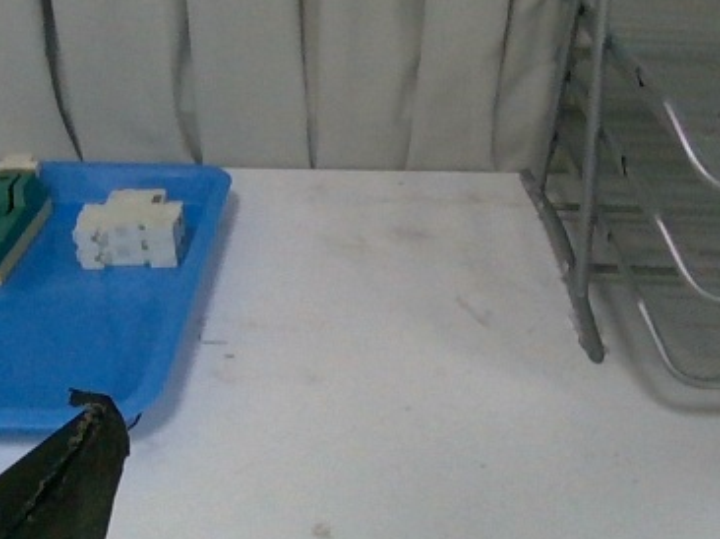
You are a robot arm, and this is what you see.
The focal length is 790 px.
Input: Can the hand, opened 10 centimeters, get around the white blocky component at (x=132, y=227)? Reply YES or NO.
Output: YES
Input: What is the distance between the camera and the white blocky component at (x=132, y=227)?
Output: 60.3 centimeters
